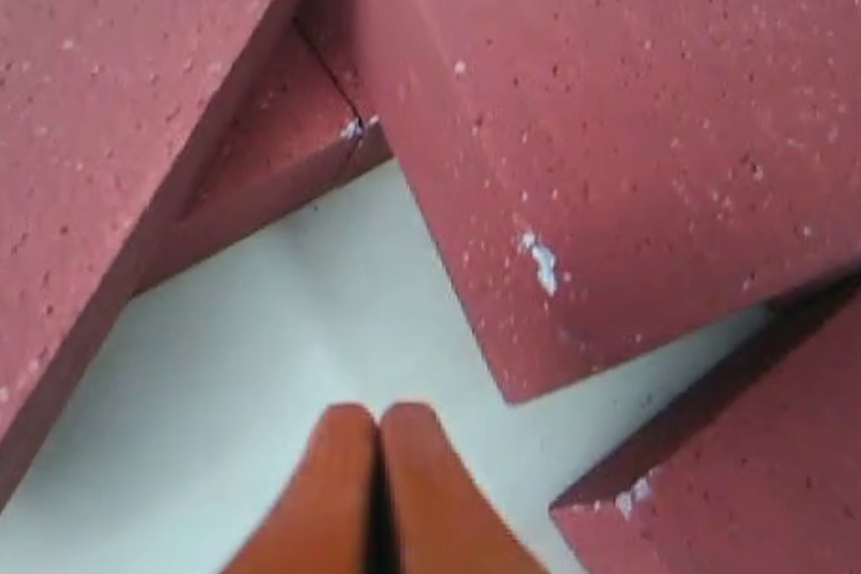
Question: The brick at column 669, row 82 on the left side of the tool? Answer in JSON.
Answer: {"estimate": false}

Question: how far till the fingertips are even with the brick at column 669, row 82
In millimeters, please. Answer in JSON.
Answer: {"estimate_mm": 114}

